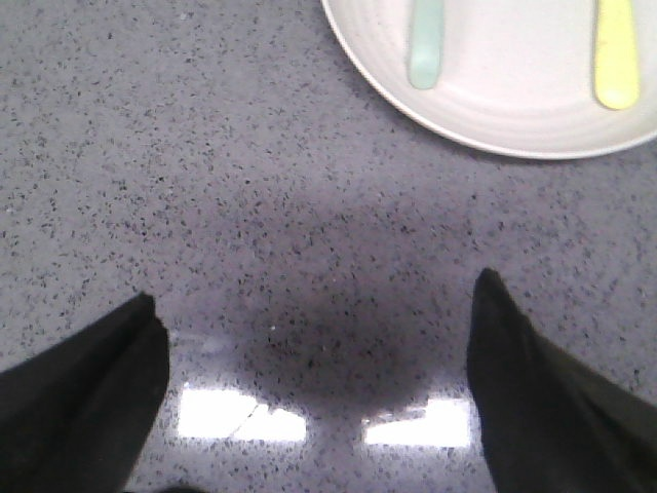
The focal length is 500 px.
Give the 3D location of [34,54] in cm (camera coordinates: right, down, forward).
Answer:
(-16.9, -9.7, 29.1)

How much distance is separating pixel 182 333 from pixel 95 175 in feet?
0.323

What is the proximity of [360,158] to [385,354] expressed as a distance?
0.103m

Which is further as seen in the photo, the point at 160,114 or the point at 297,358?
the point at 160,114

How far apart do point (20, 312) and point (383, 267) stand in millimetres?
185

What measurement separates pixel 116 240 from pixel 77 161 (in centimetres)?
5.1

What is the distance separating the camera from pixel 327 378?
0.245m

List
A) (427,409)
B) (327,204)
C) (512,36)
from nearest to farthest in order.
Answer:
(427,409) → (327,204) → (512,36)

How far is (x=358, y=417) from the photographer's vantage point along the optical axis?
24.0cm

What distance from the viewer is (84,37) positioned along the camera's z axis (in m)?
0.293

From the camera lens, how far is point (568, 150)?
0.815 ft

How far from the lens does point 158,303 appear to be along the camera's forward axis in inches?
10.06

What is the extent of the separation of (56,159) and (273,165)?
0.118m

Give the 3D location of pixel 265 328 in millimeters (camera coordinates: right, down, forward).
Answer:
(-32, 52, 251)

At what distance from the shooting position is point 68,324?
0.834ft

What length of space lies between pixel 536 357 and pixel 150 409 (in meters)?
0.070

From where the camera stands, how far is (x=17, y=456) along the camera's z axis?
64 millimetres

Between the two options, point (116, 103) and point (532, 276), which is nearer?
point (532, 276)

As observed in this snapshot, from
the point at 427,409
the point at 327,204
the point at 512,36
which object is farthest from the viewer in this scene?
the point at 512,36

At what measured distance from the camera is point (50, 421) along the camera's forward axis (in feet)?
0.230

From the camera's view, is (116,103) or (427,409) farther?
(116,103)

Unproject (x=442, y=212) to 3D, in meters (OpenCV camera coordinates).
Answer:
(0.060, -0.006, 0.264)

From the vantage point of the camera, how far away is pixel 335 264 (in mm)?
258
